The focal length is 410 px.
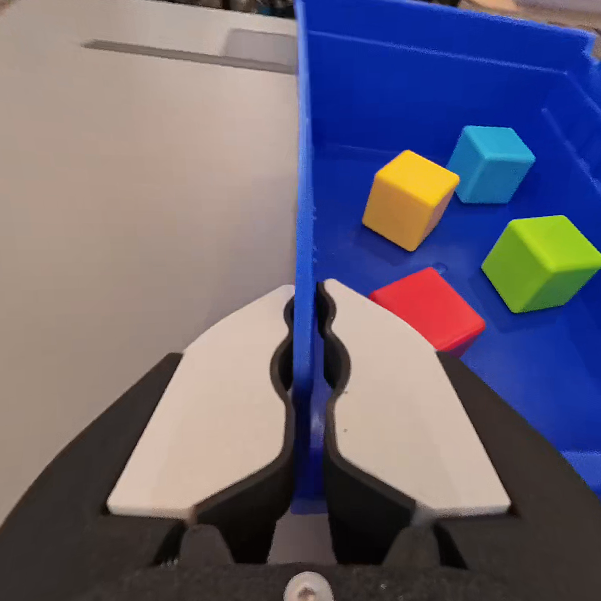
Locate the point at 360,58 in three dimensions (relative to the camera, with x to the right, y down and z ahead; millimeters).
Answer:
(44, -170, 293)

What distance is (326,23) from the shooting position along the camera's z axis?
0.913 ft

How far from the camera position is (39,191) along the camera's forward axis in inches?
12.43

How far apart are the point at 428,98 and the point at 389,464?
0.315 m

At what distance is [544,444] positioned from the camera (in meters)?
0.070

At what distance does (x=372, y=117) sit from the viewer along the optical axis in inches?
12.73

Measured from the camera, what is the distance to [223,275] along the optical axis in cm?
27.6

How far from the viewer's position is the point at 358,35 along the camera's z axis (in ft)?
0.933

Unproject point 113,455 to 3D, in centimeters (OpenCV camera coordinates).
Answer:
(-3.2, 2.7, 7.1)

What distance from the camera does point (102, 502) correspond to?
6.4cm

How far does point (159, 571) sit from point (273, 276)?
232 mm

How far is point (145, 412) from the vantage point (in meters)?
0.080

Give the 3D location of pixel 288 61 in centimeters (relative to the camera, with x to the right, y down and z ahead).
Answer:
(-1.1, -28.8, 50.6)

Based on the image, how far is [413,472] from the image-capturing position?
6.7 cm

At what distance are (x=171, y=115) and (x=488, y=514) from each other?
1.400ft
